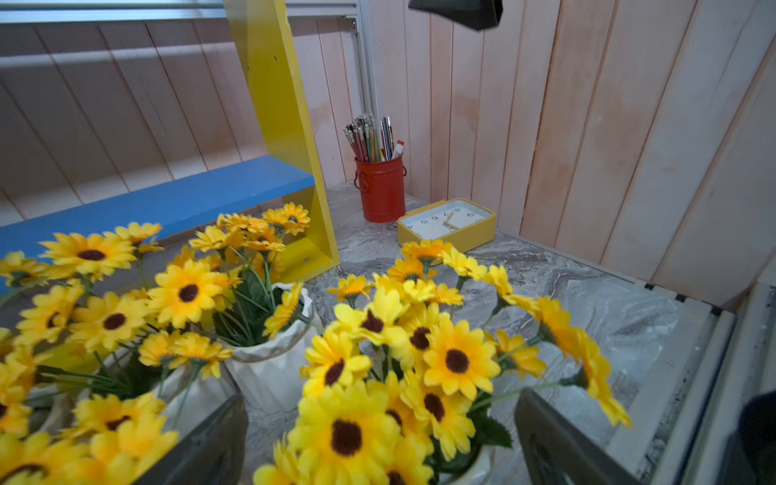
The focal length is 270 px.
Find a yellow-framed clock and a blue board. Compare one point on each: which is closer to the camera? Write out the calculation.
Yellow-framed clock: at (456, 221), depth ≈ 45.2 cm
Blue board: at (187, 203), depth ≈ 32.5 cm
Depths: 32.5 < 45.2
Answer: blue board
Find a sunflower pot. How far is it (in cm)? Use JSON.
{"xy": [262, 366], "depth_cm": 22.8}
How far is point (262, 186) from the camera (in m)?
0.343
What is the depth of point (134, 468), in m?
0.113
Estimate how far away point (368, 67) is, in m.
0.688
